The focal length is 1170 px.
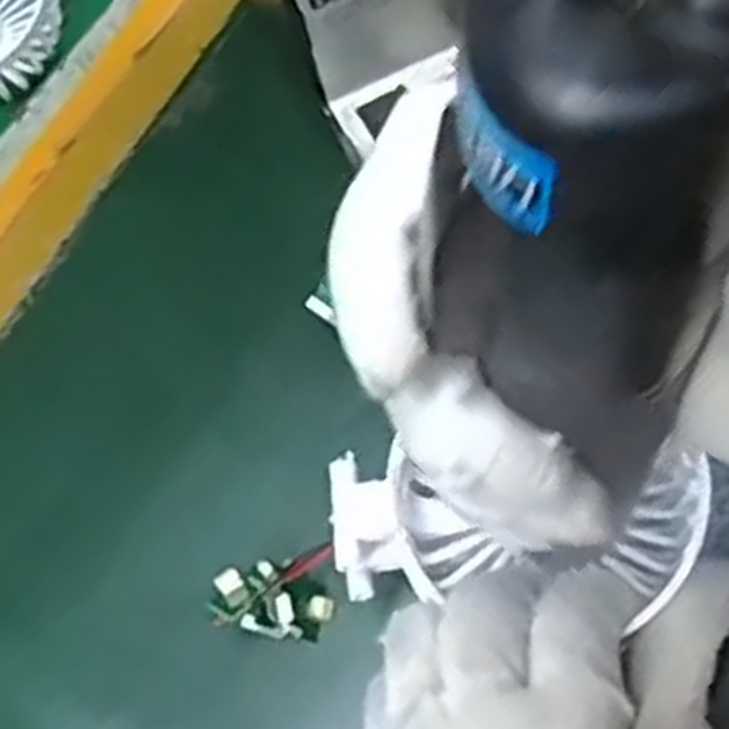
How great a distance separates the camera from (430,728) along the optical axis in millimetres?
297

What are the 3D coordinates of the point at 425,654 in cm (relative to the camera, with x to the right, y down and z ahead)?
(1.7, 7.2, 30.8)

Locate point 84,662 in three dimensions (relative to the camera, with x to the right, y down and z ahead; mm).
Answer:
(-90, 95, 416)

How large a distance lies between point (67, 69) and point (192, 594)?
21.9 centimetres

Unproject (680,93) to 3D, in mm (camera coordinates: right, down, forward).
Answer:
(31, -26, 109)

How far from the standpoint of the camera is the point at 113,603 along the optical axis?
41.9cm

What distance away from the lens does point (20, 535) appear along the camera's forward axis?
16.93 inches

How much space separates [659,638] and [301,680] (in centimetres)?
13.6

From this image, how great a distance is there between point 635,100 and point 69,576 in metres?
0.351

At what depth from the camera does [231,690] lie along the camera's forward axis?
0.406 meters

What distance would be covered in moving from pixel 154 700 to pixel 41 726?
37 mm

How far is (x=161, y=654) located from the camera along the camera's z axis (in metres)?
0.412

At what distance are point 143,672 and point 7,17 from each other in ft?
0.873

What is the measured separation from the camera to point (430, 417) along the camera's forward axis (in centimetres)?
19.6

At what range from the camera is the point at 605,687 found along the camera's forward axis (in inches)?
11.27

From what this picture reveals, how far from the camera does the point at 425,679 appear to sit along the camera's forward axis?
1.002ft

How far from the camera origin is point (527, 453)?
7.60 inches

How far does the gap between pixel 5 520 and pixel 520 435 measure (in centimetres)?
28.4
